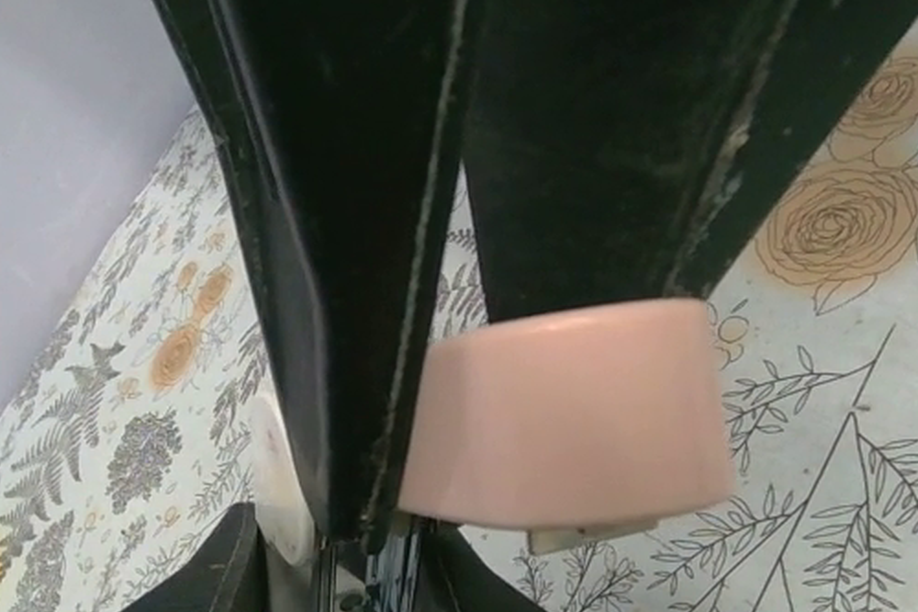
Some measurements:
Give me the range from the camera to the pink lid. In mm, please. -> 57 mm
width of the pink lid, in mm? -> 16 mm
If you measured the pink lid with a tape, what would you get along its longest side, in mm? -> 25 mm
